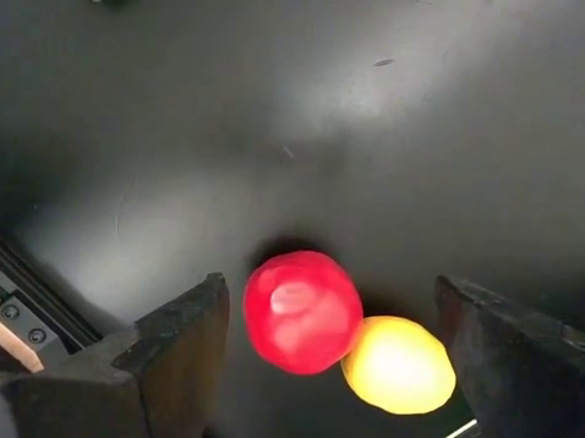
If the arm on the image's left takes whichever of the two is further left, which does it take, the yellow fruit @ (399, 374) or the red toy tomato @ (301, 299)? Answer: the red toy tomato
To swap the places of the yellow fruit @ (399, 374) and the red toy tomato @ (301, 299), which way in the image must the red toy tomato @ (301, 299) move, right or left? Answer: right
